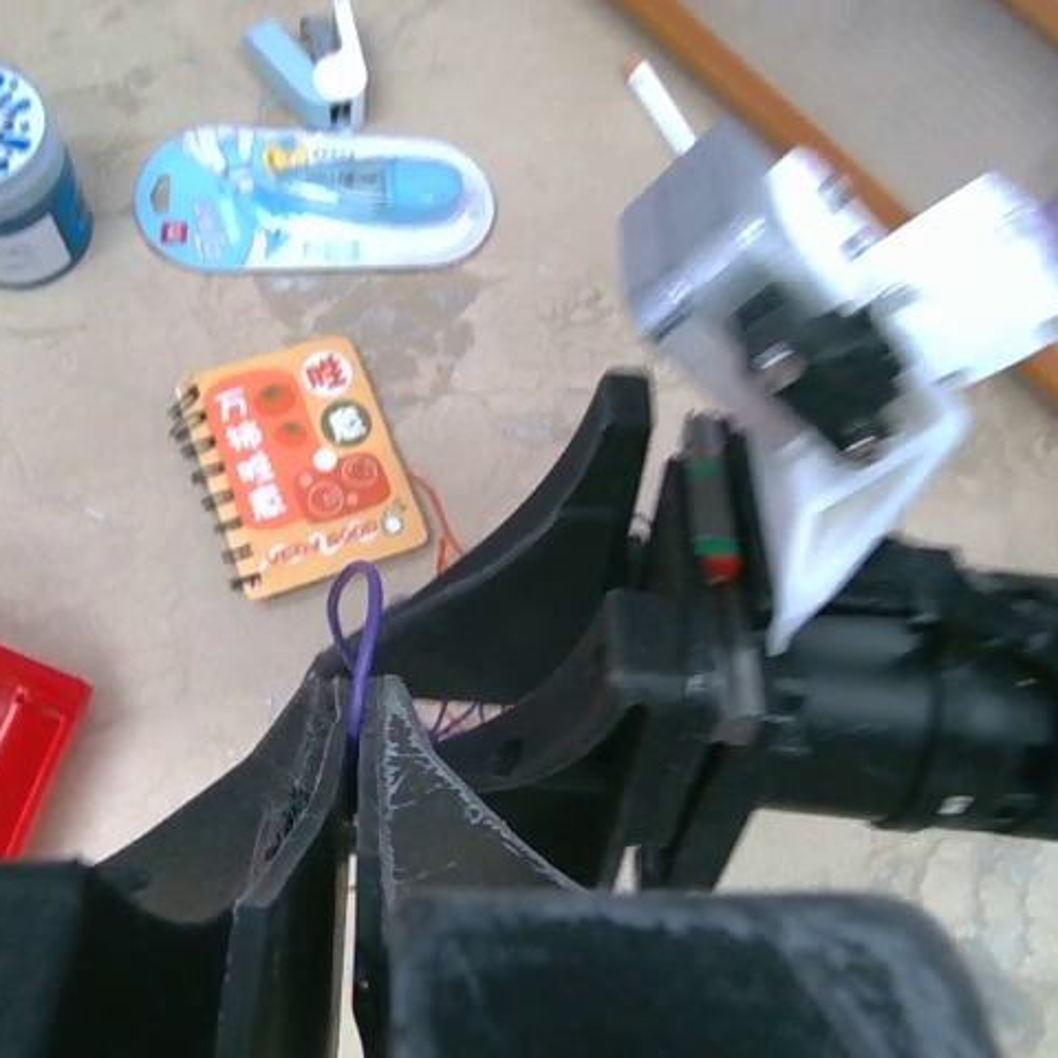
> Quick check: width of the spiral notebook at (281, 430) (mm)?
Probably around 84mm.
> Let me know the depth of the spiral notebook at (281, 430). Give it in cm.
41cm.
